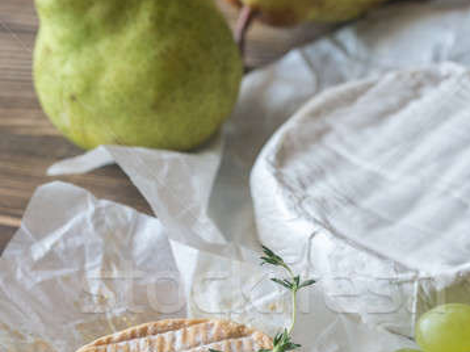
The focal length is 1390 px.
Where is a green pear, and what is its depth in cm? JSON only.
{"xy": [130, 51], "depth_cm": 48.7}
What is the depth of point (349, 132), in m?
0.502
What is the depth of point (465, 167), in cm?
48.3
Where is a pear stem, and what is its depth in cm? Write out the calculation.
Pixel: (243, 25)
Edges: (240, 53), (248, 5)
Apparent size = sqrt((248 - 240)^2 + (53 - 5)^2) = 49 px
Actual size ≈ 1.9 cm
Depth = focal length * actual size / apparent size = 1390 * 1.9 / 49 = 53.9 cm
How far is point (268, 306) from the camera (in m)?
0.443
